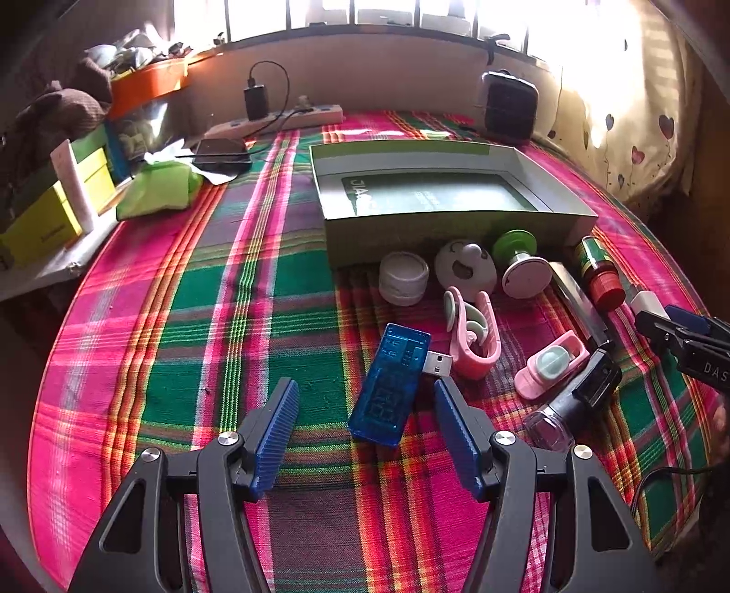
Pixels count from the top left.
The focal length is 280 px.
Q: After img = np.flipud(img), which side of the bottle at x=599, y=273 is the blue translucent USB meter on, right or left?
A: Left.
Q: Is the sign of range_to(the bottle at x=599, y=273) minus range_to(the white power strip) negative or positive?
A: Negative.
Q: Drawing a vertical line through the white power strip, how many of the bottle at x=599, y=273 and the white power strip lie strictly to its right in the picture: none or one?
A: One.
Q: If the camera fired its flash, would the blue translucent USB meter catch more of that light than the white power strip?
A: Yes.
